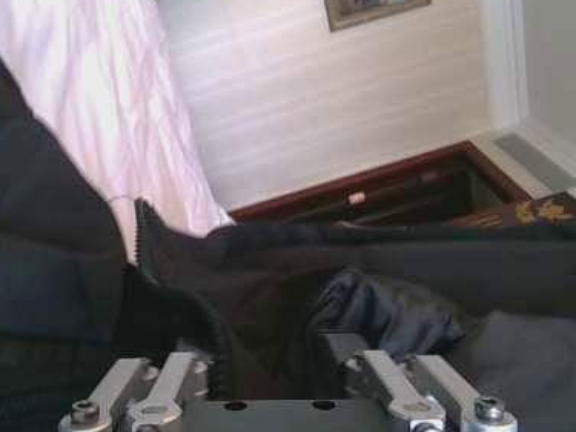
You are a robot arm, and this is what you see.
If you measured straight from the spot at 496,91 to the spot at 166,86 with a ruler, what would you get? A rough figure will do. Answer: 3.1 m
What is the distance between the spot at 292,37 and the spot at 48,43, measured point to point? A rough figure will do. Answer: 3.2 m
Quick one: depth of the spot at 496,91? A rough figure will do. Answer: 4.0 m
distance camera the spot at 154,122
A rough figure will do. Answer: 1.1 m
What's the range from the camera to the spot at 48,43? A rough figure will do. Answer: 0.6 m
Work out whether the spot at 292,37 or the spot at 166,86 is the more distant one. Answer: the spot at 292,37
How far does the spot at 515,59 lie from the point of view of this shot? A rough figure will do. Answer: 3.9 m
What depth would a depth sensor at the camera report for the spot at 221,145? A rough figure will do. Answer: 3.9 m
